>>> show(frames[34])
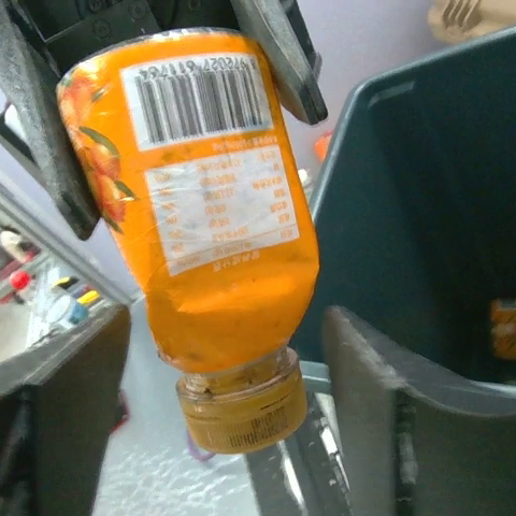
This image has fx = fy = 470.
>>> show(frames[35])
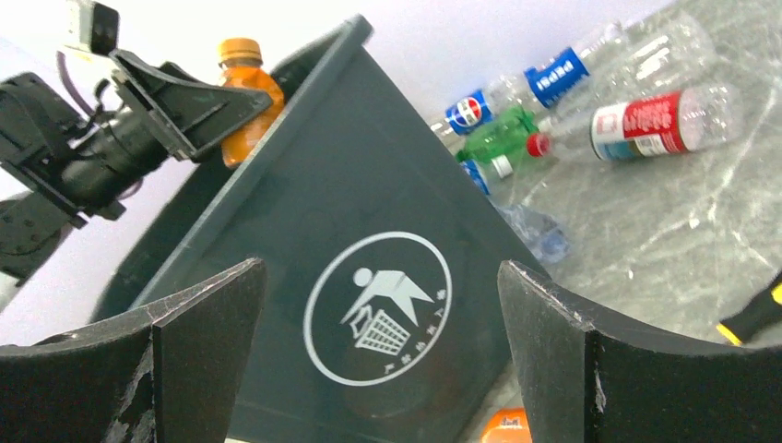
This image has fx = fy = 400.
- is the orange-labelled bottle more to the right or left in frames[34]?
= left
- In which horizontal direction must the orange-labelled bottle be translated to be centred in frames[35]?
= left
